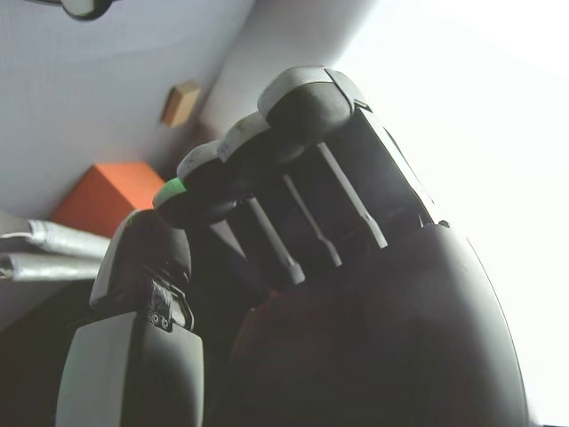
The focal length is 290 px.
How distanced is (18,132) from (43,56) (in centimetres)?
7.0

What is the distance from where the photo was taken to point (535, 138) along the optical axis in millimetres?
312

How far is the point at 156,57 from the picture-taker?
0.879ft

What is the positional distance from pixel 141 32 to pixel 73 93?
7.3 centimetres

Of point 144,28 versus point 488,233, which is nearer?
point 144,28

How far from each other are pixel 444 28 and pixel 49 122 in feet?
1.20

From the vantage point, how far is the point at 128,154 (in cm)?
36.8

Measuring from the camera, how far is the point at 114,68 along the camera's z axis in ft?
0.79

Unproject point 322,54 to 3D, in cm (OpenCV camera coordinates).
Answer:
(2.1, -19.7, 33.4)

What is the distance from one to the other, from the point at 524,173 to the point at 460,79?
0.13 m

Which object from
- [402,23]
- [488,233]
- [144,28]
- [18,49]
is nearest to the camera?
[18,49]

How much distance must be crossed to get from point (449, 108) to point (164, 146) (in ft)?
1.24

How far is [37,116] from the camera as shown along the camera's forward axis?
220 mm

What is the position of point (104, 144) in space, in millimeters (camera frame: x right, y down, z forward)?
(-215, -89, 314)

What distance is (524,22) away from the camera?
261mm

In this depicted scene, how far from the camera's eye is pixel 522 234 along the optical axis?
14.76 inches

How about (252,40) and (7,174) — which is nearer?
(7,174)

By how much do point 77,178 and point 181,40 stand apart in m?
0.19

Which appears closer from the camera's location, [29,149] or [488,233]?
[29,149]

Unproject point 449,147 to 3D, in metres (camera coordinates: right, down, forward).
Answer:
(0.174, -0.096, 0.352)

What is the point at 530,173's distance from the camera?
0.33 meters

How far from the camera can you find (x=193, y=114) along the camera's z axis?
412mm

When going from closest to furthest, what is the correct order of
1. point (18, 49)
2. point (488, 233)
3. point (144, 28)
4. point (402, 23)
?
point (18, 49)
point (144, 28)
point (402, 23)
point (488, 233)
